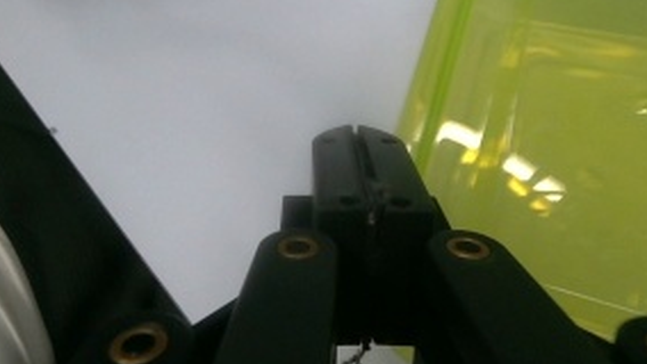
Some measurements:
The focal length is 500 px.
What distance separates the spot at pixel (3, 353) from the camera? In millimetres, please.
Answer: 185 millimetres
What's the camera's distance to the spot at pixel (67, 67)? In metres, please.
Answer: 0.209 metres
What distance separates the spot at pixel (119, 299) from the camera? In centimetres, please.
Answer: 21.9 centimetres
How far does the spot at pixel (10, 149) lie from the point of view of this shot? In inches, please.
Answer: 9.5 inches
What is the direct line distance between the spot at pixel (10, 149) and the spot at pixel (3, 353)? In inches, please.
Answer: 4.1 inches
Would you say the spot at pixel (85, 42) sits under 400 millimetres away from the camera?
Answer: yes
